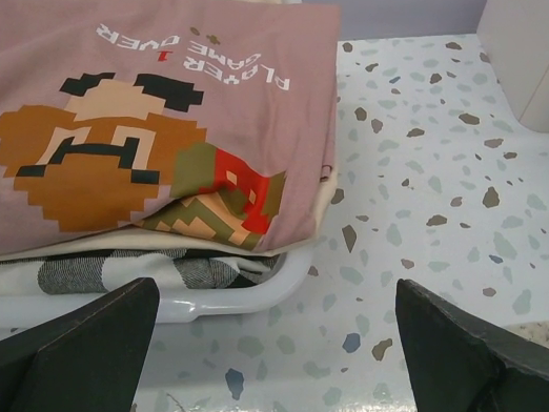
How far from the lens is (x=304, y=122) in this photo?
0.831 feet

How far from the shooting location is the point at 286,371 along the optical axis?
0.944ft

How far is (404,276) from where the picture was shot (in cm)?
32.3

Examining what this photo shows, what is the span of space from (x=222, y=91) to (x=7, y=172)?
126mm

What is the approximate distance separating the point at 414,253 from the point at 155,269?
0.708ft

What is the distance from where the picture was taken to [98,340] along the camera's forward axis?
105mm

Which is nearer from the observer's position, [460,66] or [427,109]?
[427,109]

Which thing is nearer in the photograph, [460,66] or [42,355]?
[42,355]

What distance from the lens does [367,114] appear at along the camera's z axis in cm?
43.4

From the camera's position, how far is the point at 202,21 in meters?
0.31

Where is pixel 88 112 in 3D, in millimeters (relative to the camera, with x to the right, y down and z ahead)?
(-103, -52, 236)

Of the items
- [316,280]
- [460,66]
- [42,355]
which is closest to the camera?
[42,355]

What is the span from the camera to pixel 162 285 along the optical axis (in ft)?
0.70

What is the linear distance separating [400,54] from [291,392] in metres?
0.40

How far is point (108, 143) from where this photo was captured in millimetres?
219

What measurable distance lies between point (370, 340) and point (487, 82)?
33.0 centimetres

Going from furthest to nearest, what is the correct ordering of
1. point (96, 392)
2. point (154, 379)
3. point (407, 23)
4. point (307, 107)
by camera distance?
point (407, 23)
point (154, 379)
point (307, 107)
point (96, 392)

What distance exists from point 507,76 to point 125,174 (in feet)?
1.37

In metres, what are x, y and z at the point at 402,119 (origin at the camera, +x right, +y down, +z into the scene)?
(0.134, -0.091, 0.425)

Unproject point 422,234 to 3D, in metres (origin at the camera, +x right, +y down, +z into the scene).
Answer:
(0.127, 0.025, 0.344)

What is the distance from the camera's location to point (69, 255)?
22.4cm

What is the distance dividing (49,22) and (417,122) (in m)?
0.33

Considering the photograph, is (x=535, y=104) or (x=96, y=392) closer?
(x=96, y=392)
